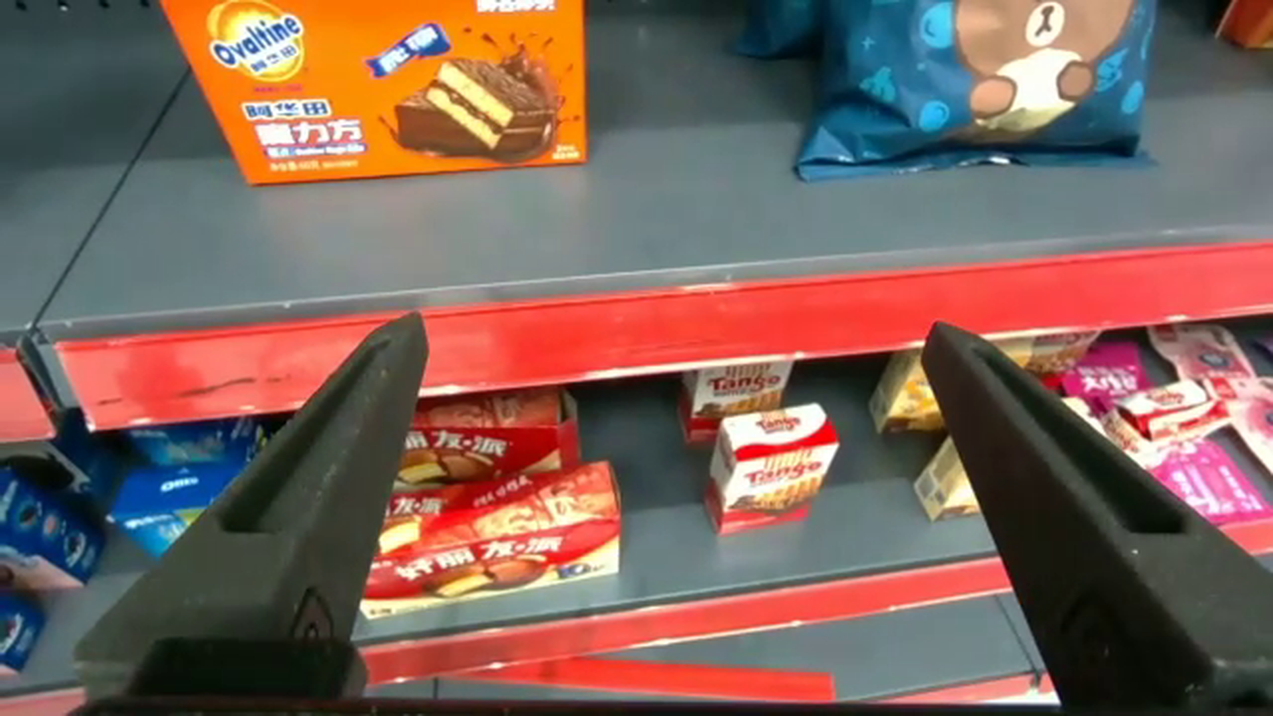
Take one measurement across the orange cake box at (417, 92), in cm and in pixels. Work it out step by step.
True span ≈ 16.9 cm
Endpoints: (203, 92), (585, 92)
Span in pixels = 585 - 203 = 382 px
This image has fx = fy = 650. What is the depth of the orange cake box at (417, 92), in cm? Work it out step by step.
Distance from the camera = focal length × true span / span in pixels = 650 × 16.9 / 382 = 28.8 cm
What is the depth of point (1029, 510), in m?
0.090
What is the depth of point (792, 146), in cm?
35.5
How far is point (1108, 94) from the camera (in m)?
0.315
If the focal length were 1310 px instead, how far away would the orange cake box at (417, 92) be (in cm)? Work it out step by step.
Distance from the camera = focal length × true span / span in pixels = 1310 × 16.9 / 382 = 58.0 cm
